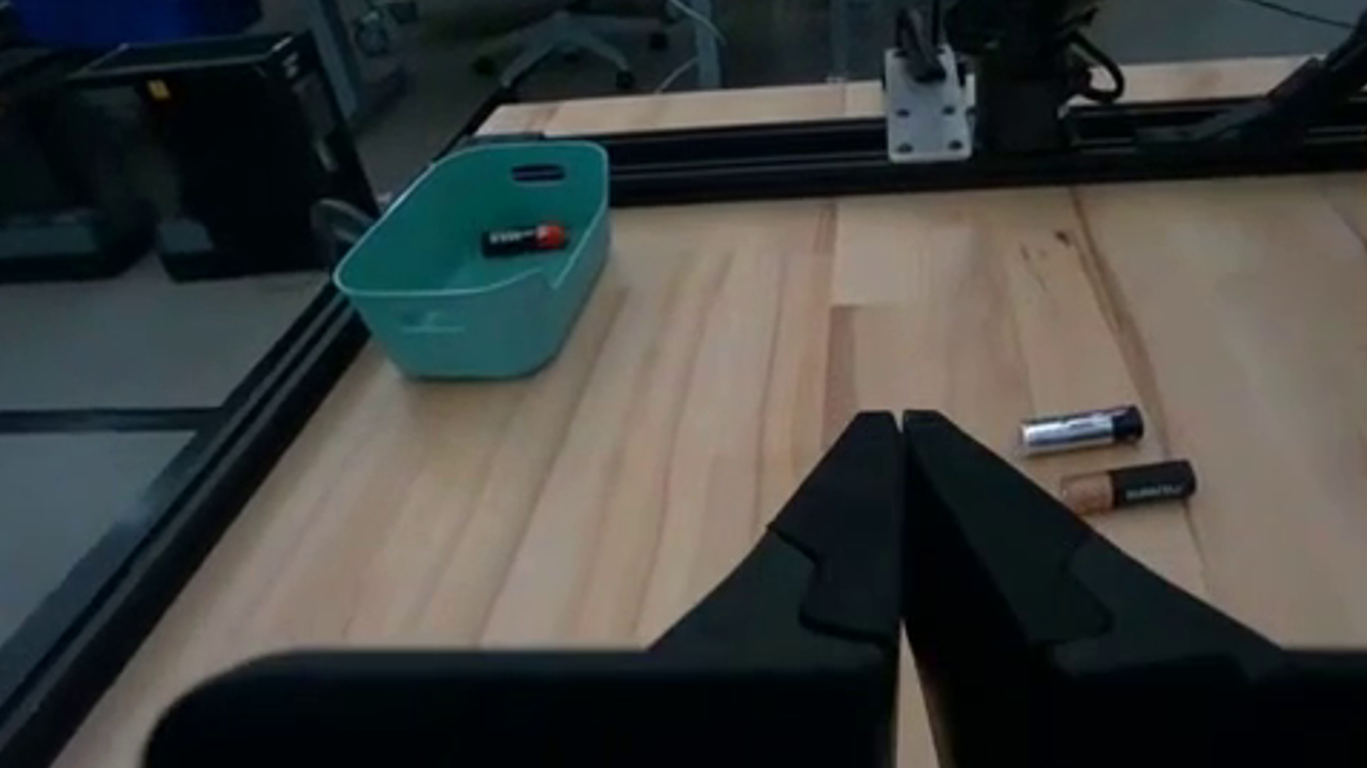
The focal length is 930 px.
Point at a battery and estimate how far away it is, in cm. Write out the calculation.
Position in the image: (1064, 431)
Edge pixels: (1020, 439), (1142, 422)
Size in the image = √((1142 - 1020)² + (439 - 422)²) = 123 px
Actual size ≈ 4.9 cm
Depth = focal length × actual size / size in the image = 930 × 4.9 / 123 = 37.0 cm
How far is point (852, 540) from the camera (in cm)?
7.1
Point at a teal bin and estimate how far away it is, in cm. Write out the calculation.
Position in the image: (471, 313)
Edge pixels: (345, 259), (606, 259)
Size in the image = 606 - 345 = 261 px
Actual size ≈ 12.8 cm
Depth = focal length × actual size / size in the image = 930 × 12.8 / 261 = 45.6 cm
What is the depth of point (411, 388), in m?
0.457
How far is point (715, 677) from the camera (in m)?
0.034
